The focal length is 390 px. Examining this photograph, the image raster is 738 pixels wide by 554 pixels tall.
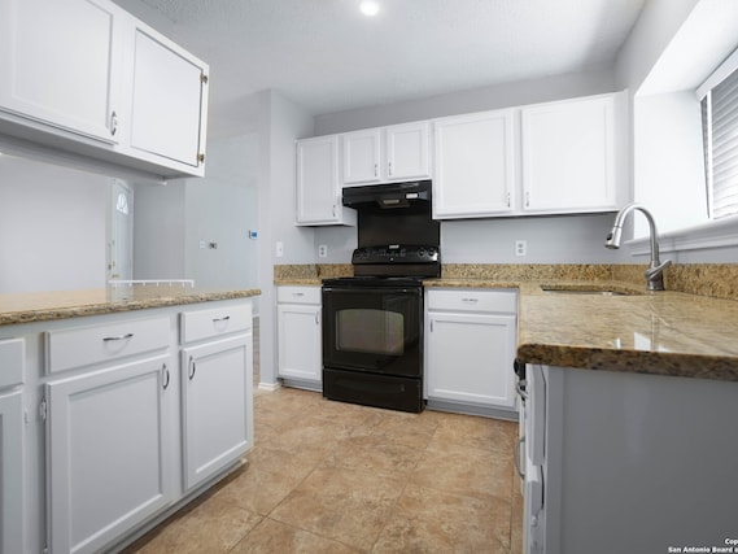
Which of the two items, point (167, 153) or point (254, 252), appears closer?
point (167, 153)

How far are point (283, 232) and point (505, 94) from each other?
79.7 inches

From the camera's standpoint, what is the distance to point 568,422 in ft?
1.76

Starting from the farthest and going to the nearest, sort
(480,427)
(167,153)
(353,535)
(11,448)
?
(480,427)
(167,153)
(353,535)
(11,448)

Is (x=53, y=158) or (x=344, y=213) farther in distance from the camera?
(x=344, y=213)

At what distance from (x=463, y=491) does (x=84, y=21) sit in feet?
7.73

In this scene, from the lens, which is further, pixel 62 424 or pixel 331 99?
pixel 331 99

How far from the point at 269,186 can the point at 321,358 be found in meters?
1.39

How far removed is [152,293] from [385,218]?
2.07 metres

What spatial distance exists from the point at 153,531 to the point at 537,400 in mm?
1486

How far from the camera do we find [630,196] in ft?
7.80

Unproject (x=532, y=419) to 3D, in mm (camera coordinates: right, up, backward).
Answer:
(290, -253, -691)

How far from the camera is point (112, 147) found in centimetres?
152

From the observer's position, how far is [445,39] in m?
2.35

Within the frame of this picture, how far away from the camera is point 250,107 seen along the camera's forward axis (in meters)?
3.40

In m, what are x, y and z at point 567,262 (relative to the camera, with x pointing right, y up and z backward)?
(1.44, 0.10, -2.84)

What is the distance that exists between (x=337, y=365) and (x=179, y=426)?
1406mm

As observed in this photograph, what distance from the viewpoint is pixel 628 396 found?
0.51m

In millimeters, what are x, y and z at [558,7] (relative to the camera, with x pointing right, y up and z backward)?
(1002, 1429, -2064)

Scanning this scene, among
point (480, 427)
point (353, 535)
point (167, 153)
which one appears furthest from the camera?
point (480, 427)

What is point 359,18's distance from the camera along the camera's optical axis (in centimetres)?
217

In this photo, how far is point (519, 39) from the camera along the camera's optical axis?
2362 mm

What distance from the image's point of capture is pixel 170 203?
18.6 feet
